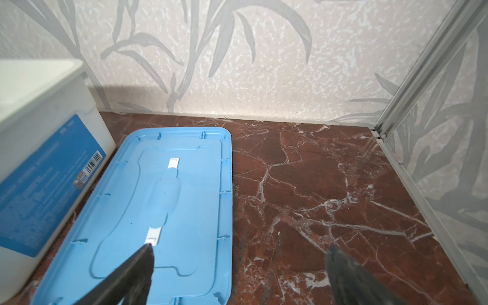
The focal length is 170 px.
Q: Suppose a hand presses on the camera-view right side of the lid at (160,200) and shoves it sideways; will the lid go away from the gripper or toward the gripper?
A: Away from the gripper.
Q: On a round trip from its current spot to the lid and back, does the gripper's return leg head left in the camera view?
A: No.
